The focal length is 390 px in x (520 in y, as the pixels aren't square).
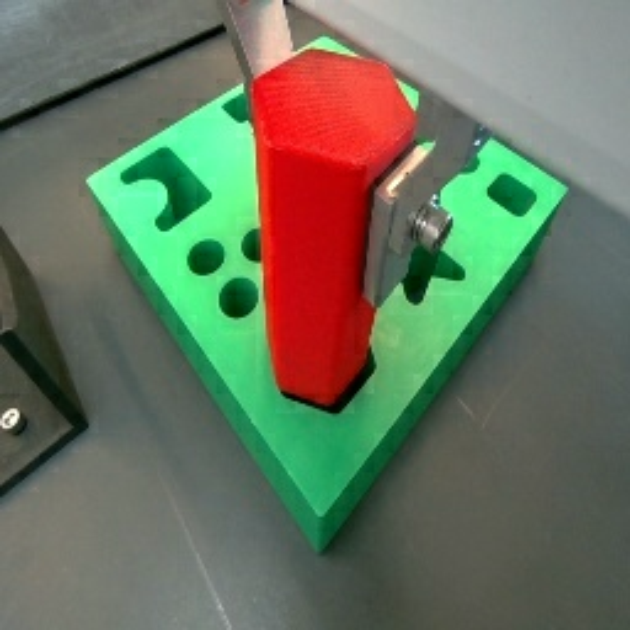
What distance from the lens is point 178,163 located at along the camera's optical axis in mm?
271

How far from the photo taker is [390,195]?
4.21 inches

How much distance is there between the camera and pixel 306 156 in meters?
0.105

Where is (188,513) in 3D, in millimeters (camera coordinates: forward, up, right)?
(202, -79, -63)

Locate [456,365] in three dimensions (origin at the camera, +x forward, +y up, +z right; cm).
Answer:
(23.2, -2.3, 9.0)

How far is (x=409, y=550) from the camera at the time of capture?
0.635 ft

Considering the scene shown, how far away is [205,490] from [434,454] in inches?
5.05

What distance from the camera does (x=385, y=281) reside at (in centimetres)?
12.9

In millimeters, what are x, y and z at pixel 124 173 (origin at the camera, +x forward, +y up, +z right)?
(261, 72, -125)

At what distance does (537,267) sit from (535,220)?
2.37 inches

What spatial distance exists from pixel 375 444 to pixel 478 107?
12.2 cm

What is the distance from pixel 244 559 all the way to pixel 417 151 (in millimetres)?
164

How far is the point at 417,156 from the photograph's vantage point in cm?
10.7

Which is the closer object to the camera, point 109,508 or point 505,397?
point 109,508

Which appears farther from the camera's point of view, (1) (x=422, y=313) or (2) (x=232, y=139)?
(2) (x=232, y=139)

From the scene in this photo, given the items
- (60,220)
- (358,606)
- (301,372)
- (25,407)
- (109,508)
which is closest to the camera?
(301,372)

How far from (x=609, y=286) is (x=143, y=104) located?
0.427 m

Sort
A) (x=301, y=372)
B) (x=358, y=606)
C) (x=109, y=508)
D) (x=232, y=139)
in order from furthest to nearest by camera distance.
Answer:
(x=232, y=139) > (x=109, y=508) > (x=358, y=606) > (x=301, y=372)

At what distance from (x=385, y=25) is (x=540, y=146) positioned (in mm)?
34

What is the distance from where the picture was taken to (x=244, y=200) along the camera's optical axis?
245mm

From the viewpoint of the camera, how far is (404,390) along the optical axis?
0.181 meters

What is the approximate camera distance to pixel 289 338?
0.150 metres

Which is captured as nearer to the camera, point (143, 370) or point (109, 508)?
point (109, 508)
